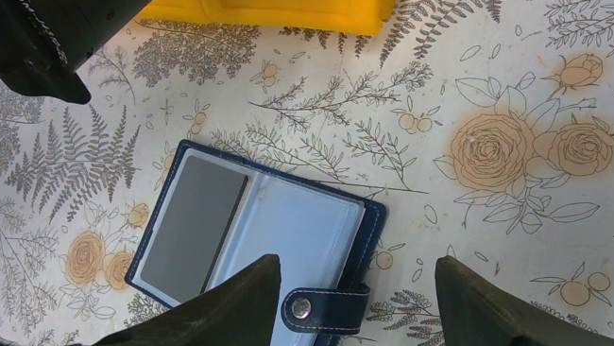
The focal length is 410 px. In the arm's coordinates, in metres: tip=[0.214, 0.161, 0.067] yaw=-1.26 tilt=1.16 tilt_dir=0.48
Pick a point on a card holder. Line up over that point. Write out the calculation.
Card holder: at (233, 205)
Spot straight below the gripper: (406, 280)
Error right in the image ≈ -0.101 m
Error up in the image ≈ 0.048 m
Image right, in the arm's axes = (cos(yaw), sin(yaw)) = (cos(-1.26), sin(-1.26)) = (0.306, -0.952)
Image up, in the arm's axes = (-sin(yaw), cos(yaw)) = (0.952, 0.306)
Move = error right * image right + error up * image up = -0.101 * (0.306, -0.952) + 0.048 * (0.952, 0.306) = (0.015, 0.111) m
Goal = tip + move = (0.214, 0.161) + (0.015, 0.111) = (0.229, 0.272) m
Length of the move = sqrt(0.015^2 + 0.111^2) = 0.112 m
Already lined up (within 0.02 m)? 0.112 >= 0.02, so no
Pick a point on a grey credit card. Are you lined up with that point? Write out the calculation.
Grey credit card: at (209, 186)
Spot straight below the gripper: (406, 280)
Error right in the image ≈ -0.121 m
Error up in the image ≈ 0.062 m
Image right, in the arm's axes = (cos(yaw), sin(yaw)) = (cos(-1.26), sin(-1.26)) = (0.306, -0.952)
Image up, in the arm's axes = (-sin(yaw), cos(yaw)) = (0.952, 0.306)
Move = error right * image right + error up * image up = -0.121 * (0.306, -0.952) + 0.062 * (0.952, 0.306) = (0.022, 0.134) m
Goal = tip + move = (0.214, 0.161) + (0.022, 0.134) = (0.236, 0.295) m
Length of the move = sqrt(0.022^2 + 0.134^2) = 0.136 m
Lined up (within 0.02 m)? 0.136 >= 0.02, so no
